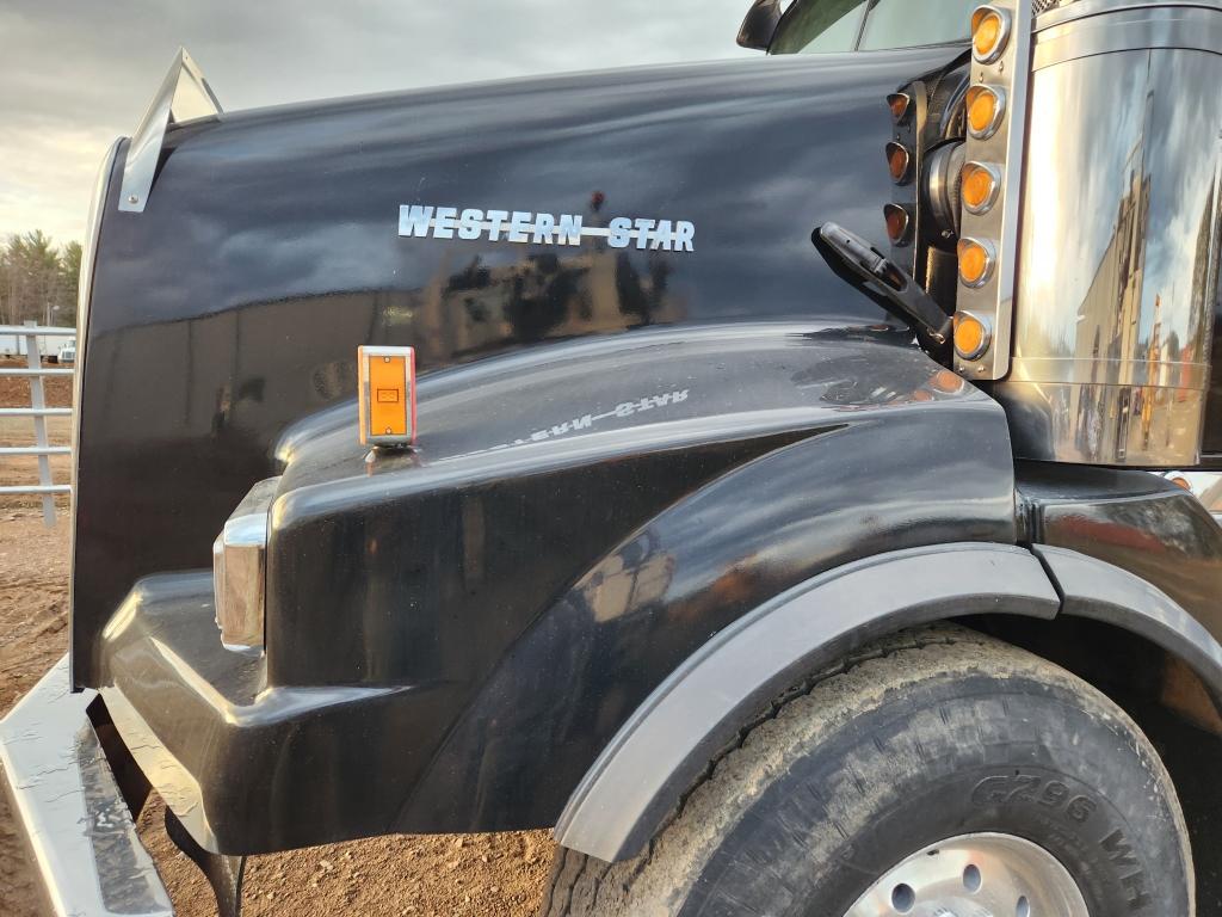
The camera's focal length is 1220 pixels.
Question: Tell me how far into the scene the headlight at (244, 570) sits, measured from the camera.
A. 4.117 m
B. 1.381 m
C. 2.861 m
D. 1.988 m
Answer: D

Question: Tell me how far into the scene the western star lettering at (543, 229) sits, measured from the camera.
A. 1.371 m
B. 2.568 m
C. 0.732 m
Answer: B

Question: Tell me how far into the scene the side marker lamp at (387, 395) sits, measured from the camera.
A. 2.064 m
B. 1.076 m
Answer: A

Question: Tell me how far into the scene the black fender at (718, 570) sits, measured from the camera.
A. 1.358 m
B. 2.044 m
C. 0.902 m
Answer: B

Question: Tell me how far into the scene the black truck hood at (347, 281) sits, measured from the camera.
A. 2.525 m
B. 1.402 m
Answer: A

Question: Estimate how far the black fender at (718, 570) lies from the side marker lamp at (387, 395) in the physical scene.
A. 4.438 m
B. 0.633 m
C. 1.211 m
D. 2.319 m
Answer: B

